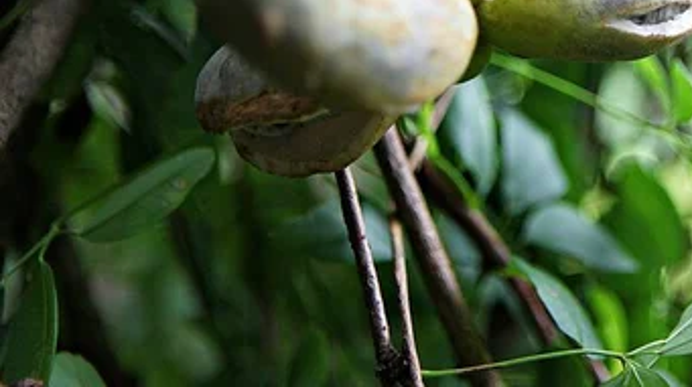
For a two-finger grasp, how wide is the green leaf at pixel (143,197)? Answer: 1.7cm
Can you estimate how long the green leaf at pixel (143,197) is? Answer: 5.1cm
How do the cluster of fruit at pixel (396,7) and the green leaf at pixel (143,197) compare, which is closer to the camera? Answer: the cluster of fruit
